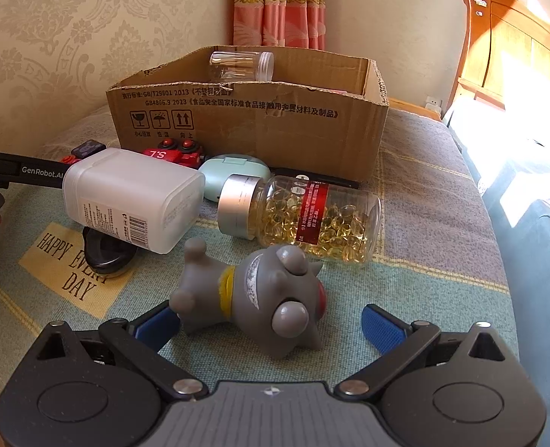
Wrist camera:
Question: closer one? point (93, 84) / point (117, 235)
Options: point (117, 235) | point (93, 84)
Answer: point (117, 235)

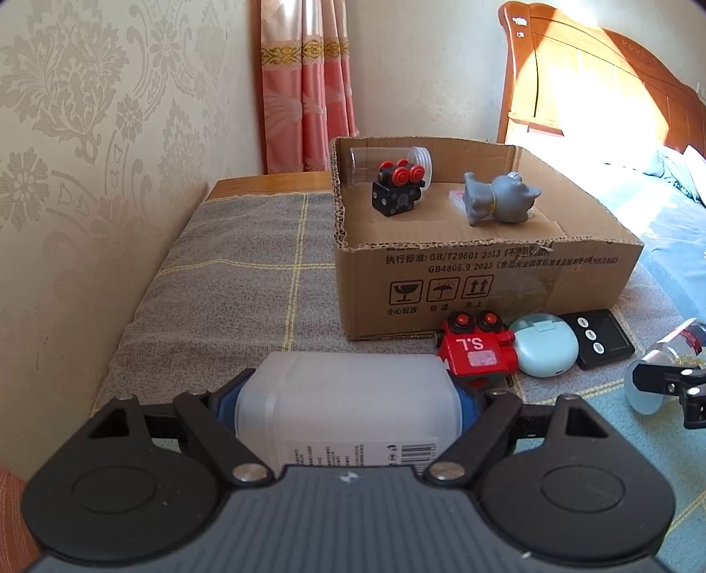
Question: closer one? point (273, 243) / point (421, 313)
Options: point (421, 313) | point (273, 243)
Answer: point (421, 313)

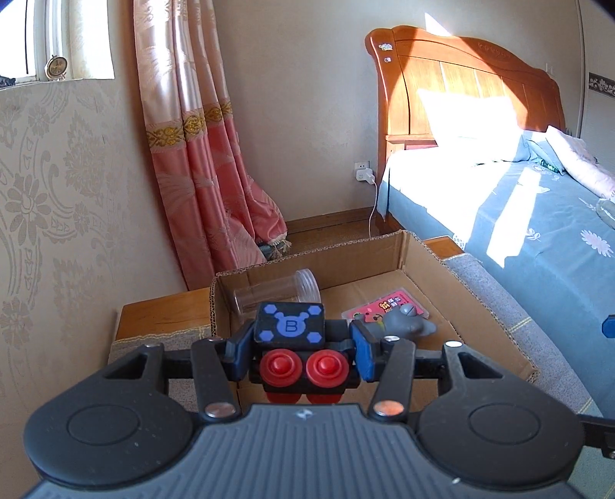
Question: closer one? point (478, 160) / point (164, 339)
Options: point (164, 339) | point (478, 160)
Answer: point (164, 339)

